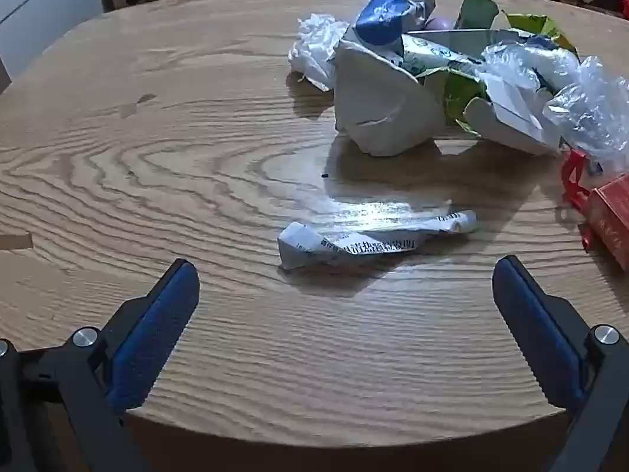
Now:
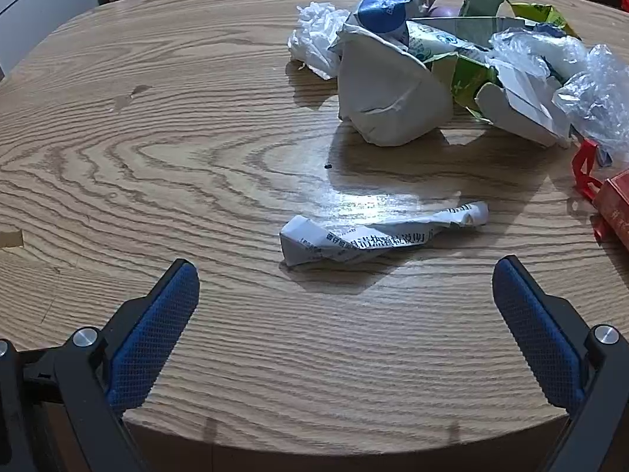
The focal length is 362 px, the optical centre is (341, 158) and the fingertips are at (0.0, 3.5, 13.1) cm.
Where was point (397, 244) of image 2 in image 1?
[388, 250]
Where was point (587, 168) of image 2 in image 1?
[576, 178]
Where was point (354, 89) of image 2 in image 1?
[349, 102]
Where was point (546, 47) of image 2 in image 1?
[537, 59]
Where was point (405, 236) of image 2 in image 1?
[396, 243]
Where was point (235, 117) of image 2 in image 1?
[237, 126]
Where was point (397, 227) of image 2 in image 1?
[388, 233]
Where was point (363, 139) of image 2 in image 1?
[359, 149]
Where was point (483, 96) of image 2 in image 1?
[471, 110]
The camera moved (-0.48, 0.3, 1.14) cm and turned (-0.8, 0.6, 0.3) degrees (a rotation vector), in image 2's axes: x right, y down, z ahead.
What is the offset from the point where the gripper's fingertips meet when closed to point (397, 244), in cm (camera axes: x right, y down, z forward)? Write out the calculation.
In image 1: (388, 250)
Lens distortion: small
With the camera's turn undone = (388, 250) rotated by (0.8, -0.6, -0.3) degrees = (384, 244)
Parallax in x = 384 - 397 = -13 px
Pixels from centre = 384 - 341 = 43 px
Depth = (focal length * move right - pixels from centre * move ahead) / parallax = (362 * (-0.48) - 43 * 1.14) / (-13) = (-173.76 - 49.02) / (-13) = -222.78 / (-13) = 17.1 cm
Right of the camera: about 2.8 cm
Down from the camera: about 4.2 cm
Offset = (right, down, depth) - fingertips = (2.8, 4.2, 17.1) - (0.0, 3.5, 13.1) = (2.8, 0.7, 4.0) cm
Would closing now pinch that exact spot? no
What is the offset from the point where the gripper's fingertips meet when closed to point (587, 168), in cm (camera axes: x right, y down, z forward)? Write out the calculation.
In image 1: (576, 178)
Lens distortion: too large to triangulate
Depth: about 19.5 cm
Right of the camera: about 16.0 cm
Down from the camera: about 0.7 cm
Offset = (right, down, depth) - fingertips = (16.0, 0.7, 19.5) - (0.0, 3.5, 13.1) = (16.0, -2.8, 6.4) cm
Would closing now pinch that exact spot? no
